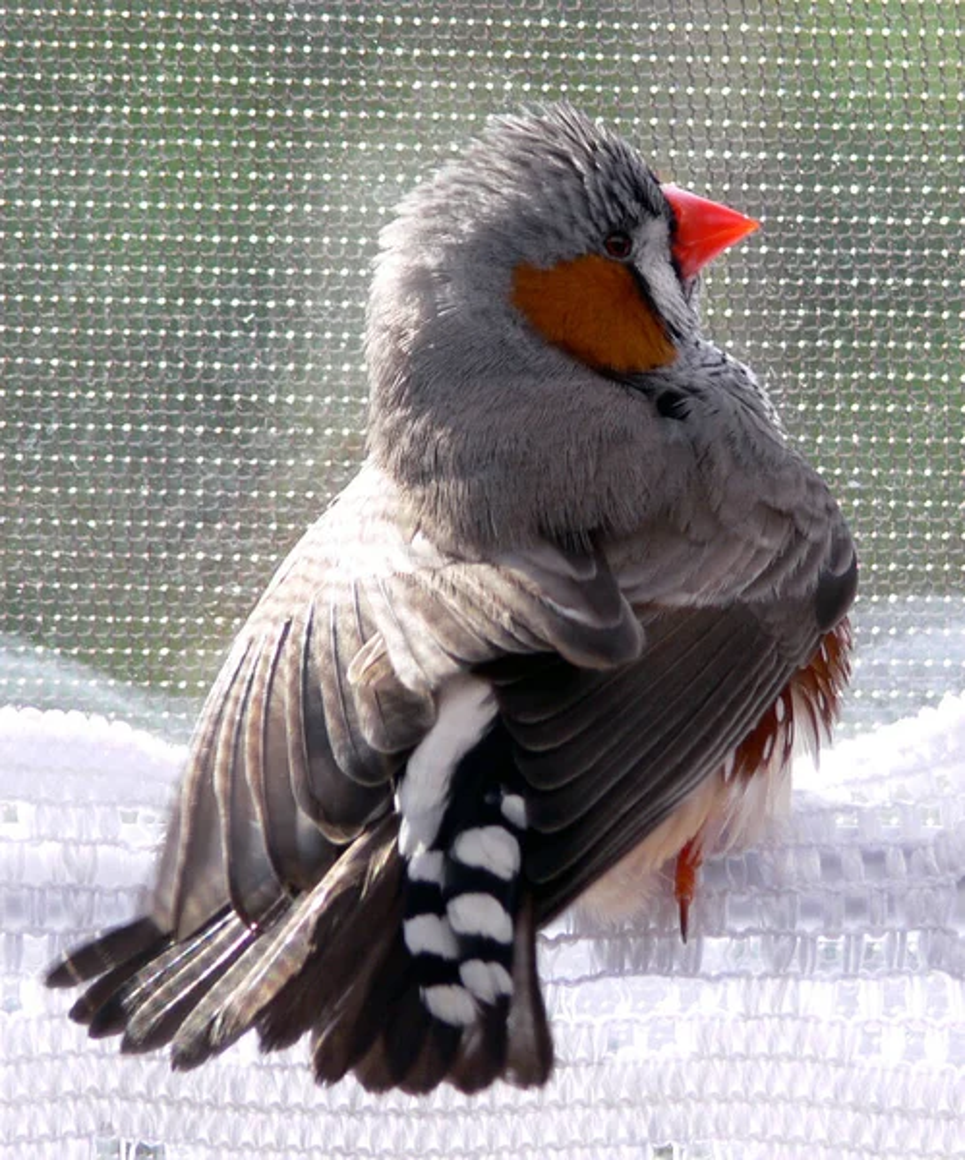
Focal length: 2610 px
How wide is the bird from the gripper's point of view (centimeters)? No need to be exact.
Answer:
approx. 5 centimetres
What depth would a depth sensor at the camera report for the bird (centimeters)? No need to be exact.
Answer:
approx. 22 centimetres
